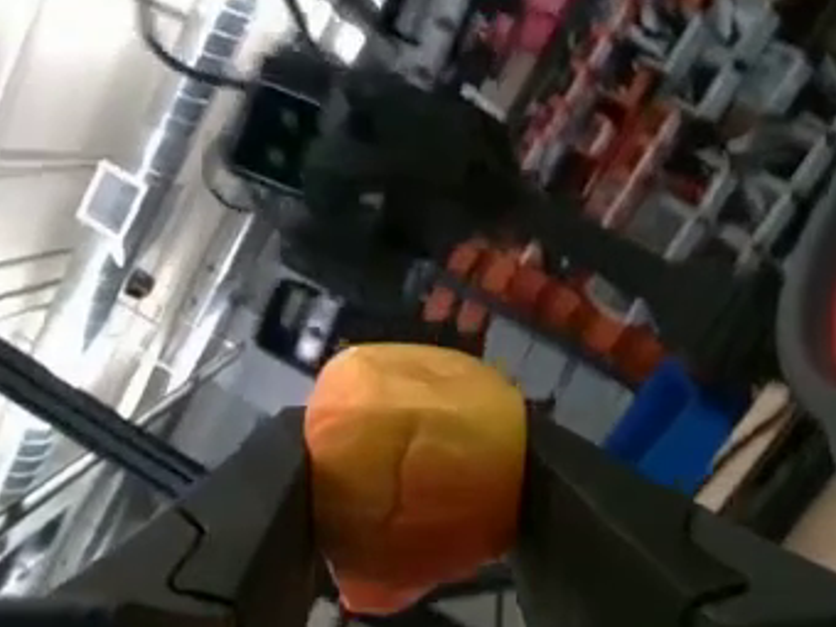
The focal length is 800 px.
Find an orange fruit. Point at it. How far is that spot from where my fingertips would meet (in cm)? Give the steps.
Where the fingertips would meet: at (399, 437), depth ≈ 10.9 cm
Orange fruit: at (411, 468), depth ≈ 9.0 cm
Ahead = object depth - fingertip depth = 9.0 - 10.9 = -1.9 cm
Right of the fingertips ≈ 0.0 cm
Down from the fingertips ≈ 0.0 cm
Distance = √(ahead² + right² + down²) = √((-1.9)² + 0.0² + 0.0²) = 1.9 cm
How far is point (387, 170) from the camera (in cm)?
33.0
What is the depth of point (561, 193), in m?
2.26
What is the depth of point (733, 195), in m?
2.10
